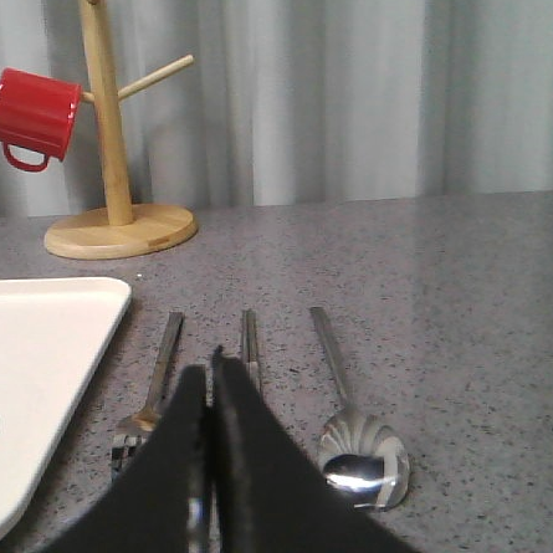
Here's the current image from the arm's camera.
What vertical jog, in the gripper frame, puts the fingertips in line with the spoon at (364,462)? Round it.
=> Down 0.10 m
How far does the camera sit from the fork at (133,431)? Round it.
=> 0.27 m
Need to align with the fork at (133,431): what's my horizontal and vertical correction? Round it.
=> Left 0.03 m and down 0.10 m
Is the spoon at (364,462) sitting left or right of the fingertips?
=> Right
Forward gap along the gripper's pointing direction between gripper tips and the spoon at (364,462)? Round it.
=> 0.11 m
